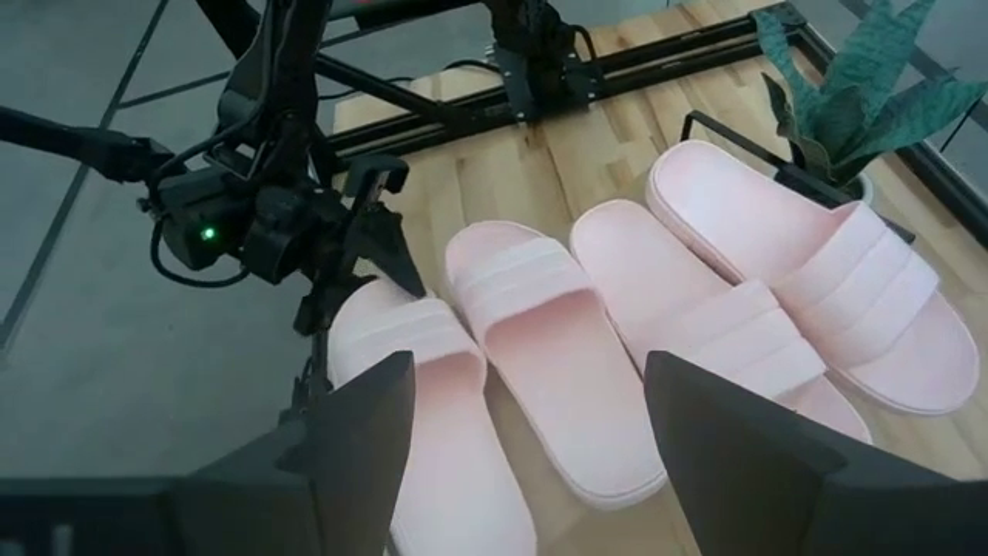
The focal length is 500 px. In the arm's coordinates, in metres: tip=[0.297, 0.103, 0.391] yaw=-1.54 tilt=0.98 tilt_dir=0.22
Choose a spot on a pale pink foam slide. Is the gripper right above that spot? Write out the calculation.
Pale pink foam slide: at (852, 283)
Where the gripper would land: (613, 525)
Error right in the image ~ 0.170 m
Error up in the image ~ 0.133 m
Image right, in the arm's axes = (cos(yaw), sin(yaw)) = (cos(-1.54), sin(-1.54)) = (0.031, -1.000)
Image up, in the arm's axes = (-sin(yaw), cos(yaw)) = (1.000, 0.031)
Move = error right * image right + error up * image up = 0.170 * (0.031, -1.000) + 0.133 * (1.000, 0.031) = (0.138, -0.166) m
Goal = tip + move = (0.297, 0.103) + (0.138, -0.166) = (0.435, -0.063) m
Distance to move = sqrt(0.138**2 + (-0.166)**2) = 0.216 m
Lined up (within 0.02 m)? 0.216 >= 0.02, so no
